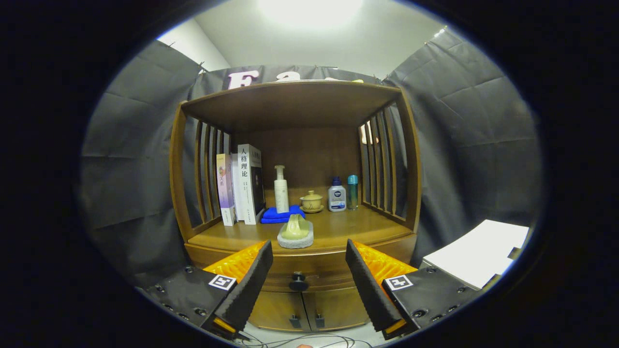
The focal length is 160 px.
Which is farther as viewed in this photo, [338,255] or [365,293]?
[338,255]

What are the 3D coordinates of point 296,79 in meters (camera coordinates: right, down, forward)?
(-0.158, -1.114, 1.214)

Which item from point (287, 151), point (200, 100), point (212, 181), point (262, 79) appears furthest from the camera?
point (262, 79)

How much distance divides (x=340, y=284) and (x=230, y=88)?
1.630 meters

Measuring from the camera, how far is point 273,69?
1.188 metres

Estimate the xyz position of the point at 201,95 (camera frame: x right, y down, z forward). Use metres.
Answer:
(-0.931, -0.812, 0.874)

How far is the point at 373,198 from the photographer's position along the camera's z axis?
528 millimetres

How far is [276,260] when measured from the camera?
10.36 inches

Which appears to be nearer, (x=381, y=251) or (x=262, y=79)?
(x=381, y=251)

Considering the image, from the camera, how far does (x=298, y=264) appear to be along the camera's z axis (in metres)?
0.266

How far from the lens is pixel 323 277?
27.2cm

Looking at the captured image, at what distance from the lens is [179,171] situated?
0.880 ft

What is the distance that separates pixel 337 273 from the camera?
0.274 meters

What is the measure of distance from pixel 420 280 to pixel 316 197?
1.596 feet

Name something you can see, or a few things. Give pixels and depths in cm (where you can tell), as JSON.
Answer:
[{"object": "folded blue cloth", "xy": [278, 218], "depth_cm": 45.4}, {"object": "small lidded cup", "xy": [312, 201], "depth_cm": 52.7}, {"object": "white pump bottle", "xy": [281, 189], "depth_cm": 50.9}, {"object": "pale green handle", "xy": [295, 233], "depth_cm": 29.3}, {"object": "countertop stand books", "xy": [244, 185], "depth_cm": 42.6}, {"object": "white sheet", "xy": [478, 252]}]

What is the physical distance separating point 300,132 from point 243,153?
10.80 inches

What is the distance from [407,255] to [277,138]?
625 mm

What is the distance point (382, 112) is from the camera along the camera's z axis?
1.301 feet
